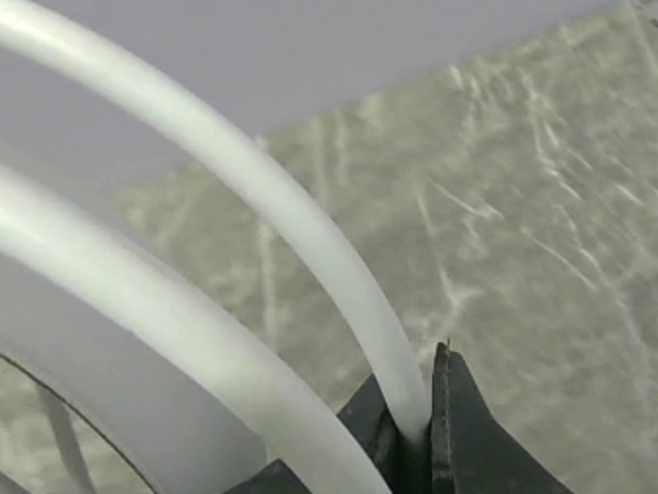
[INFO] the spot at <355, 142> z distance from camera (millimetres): 578
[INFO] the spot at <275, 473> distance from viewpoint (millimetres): 88
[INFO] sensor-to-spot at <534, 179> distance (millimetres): 530
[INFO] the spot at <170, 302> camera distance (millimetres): 71
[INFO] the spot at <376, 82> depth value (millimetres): 598
